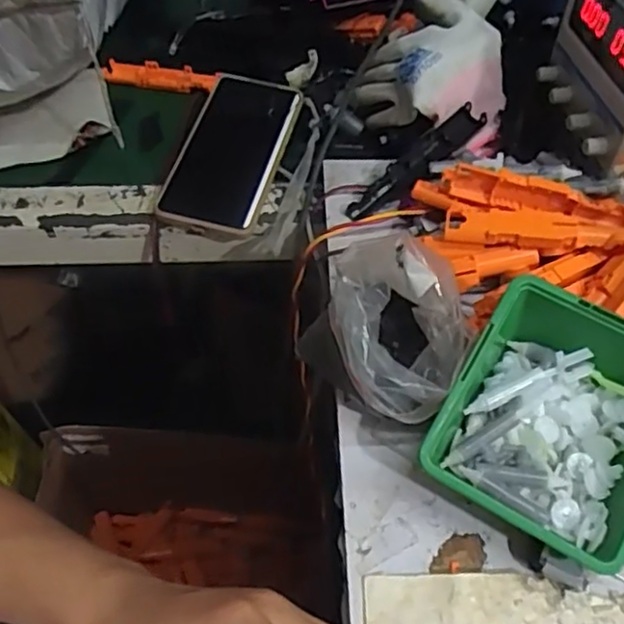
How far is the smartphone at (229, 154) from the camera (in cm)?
54.4
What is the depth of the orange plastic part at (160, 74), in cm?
63.2
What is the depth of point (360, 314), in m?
0.343
